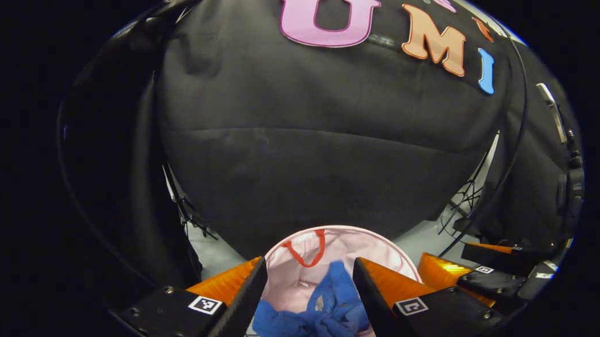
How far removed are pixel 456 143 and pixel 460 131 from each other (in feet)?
0.18

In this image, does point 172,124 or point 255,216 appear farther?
point 255,216

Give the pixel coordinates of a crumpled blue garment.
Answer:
(318, 321)

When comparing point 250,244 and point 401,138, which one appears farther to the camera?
point 250,244

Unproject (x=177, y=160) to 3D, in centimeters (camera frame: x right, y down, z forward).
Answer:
(-36.4, -3.3, 45.4)

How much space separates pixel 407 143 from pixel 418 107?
14.0 centimetres

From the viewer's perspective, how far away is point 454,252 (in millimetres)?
703

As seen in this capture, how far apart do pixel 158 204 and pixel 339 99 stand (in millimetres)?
596

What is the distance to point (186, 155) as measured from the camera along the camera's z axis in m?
0.45

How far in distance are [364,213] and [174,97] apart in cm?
75.6

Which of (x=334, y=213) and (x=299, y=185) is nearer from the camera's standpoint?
(x=299, y=185)

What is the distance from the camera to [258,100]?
430mm

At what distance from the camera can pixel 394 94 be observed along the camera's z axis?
434mm

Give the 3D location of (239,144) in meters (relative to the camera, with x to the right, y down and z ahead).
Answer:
(-0.162, -0.073, 0.465)

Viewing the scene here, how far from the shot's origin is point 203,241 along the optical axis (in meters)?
0.78

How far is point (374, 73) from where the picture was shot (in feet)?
1.34

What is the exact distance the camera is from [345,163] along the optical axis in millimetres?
524

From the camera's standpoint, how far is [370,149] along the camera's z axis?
51.2 centimetres
